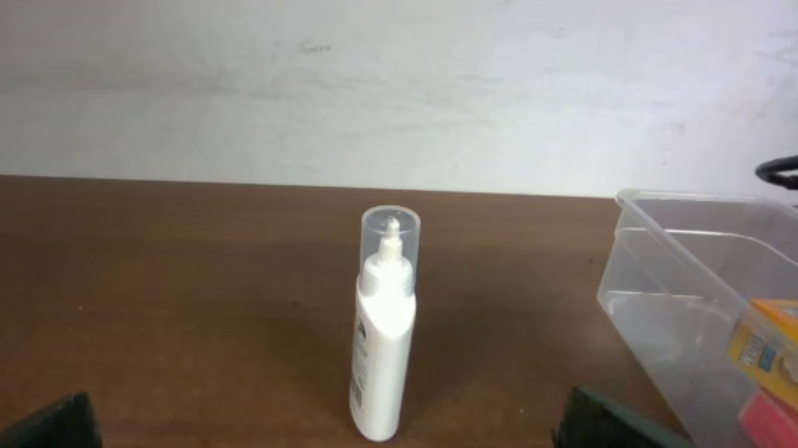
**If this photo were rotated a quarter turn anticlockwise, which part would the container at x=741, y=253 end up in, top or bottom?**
top

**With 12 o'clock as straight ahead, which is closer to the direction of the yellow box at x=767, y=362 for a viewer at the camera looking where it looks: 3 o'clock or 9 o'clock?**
3 o'clock

